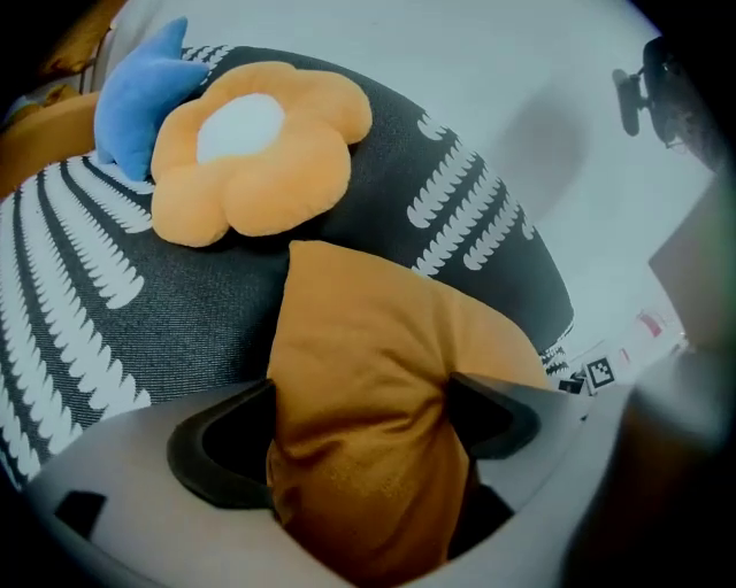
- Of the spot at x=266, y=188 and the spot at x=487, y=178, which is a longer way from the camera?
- The spot at x=487, y=178
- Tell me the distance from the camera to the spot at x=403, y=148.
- 21 centimeters
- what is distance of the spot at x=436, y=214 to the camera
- 25 centimeters
